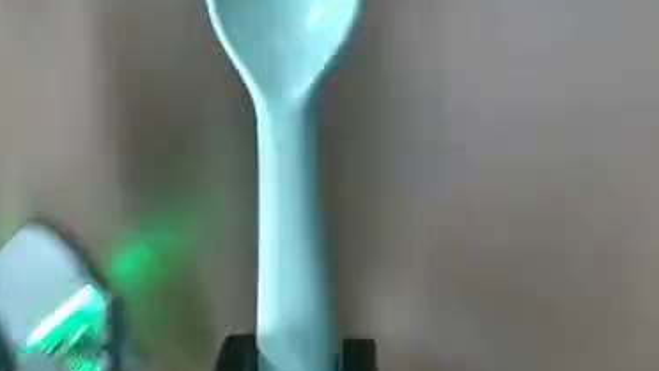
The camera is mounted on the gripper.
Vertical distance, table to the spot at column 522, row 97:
0.0 centimeters
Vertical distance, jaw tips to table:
28.9 centimeters
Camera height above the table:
38.3 centimeters
